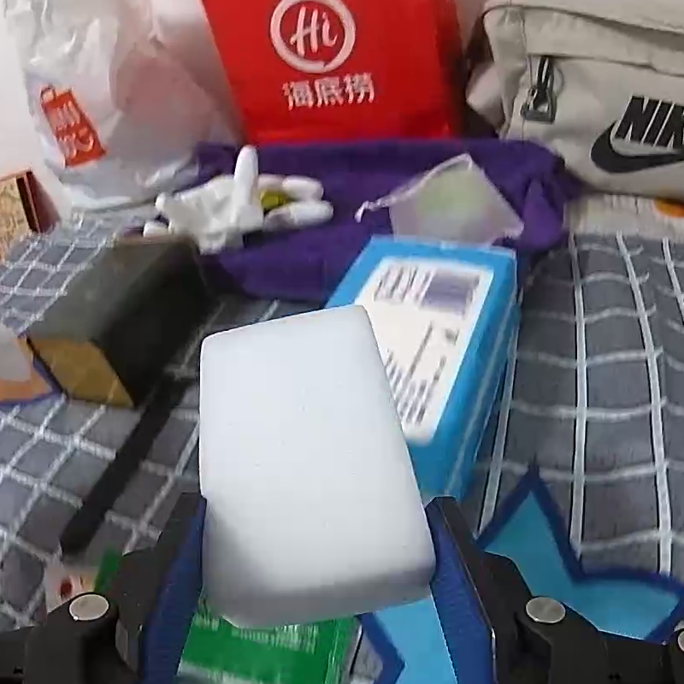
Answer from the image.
Input: Need depth of the grey Nike bag from the camera.
(A) 8.4 cm (B) 16.5 cm (C) 32.5 cm (D) 4.2 cm
Output: (C) 32.5 cm
Input: Tell me which of the green packet and the white sponge block is more distant from the lens.
(A) the green packet (B) the white sponge block
Output: (A) the green packet
Input: Please report the distance between the lens and the blue tissue pack.
(A) 35.5 cm (B) 24.8 cm
Output: (B) 24.8 cm
Input: teleop here, will the white sponge block fit between the pads at 2 cm open?
(A) Yes (B) No
Output: (B) No
